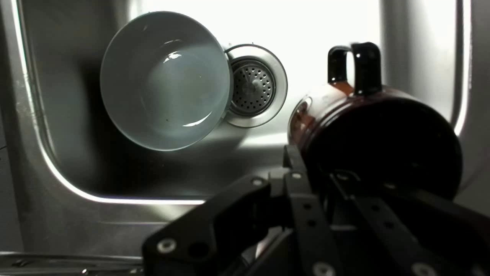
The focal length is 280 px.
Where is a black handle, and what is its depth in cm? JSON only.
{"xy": [365, 50], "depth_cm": 14.8}
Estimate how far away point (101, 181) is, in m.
0.358
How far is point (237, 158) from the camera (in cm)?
42.5
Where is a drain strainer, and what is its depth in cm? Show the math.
Position in the image: (254, 90)
Edge pixels: (252, 115), (254, 59)
Apparent span = √((254 - 252)² + (115 - 59)²) = 56 px
Physical span ≈ 8.0 cm
Distance from the camera = focal length · physical span / apparent span = 280 · 8.0 / 56 = 40.0 cm
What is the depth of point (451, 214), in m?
0.100
